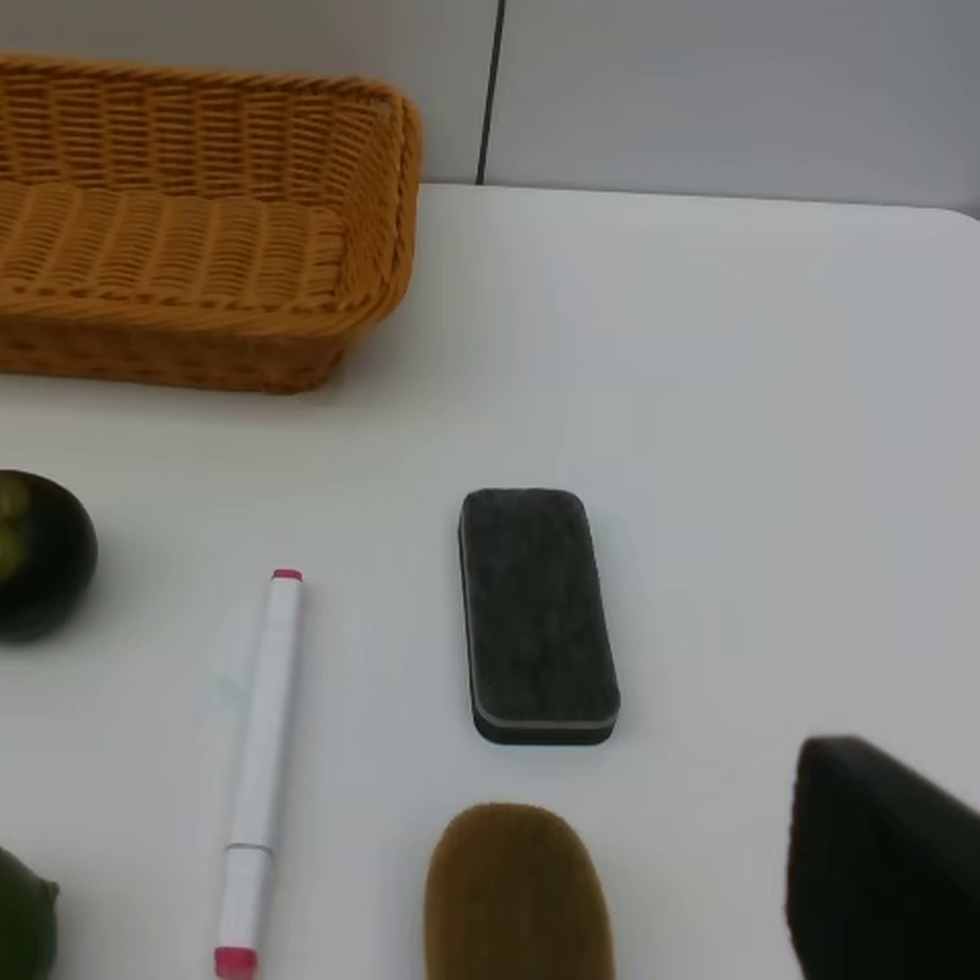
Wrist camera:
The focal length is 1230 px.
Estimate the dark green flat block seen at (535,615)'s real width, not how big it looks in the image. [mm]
50 mm.
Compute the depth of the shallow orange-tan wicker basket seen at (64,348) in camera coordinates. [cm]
52.6 cm.
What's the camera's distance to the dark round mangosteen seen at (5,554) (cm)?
41.8 cm.
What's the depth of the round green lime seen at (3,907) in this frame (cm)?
33.2 cm.
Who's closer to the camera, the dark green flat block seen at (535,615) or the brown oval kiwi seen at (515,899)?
The brown oval kiwi.
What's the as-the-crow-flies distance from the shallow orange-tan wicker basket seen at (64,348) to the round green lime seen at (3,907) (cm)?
26.2 cm.
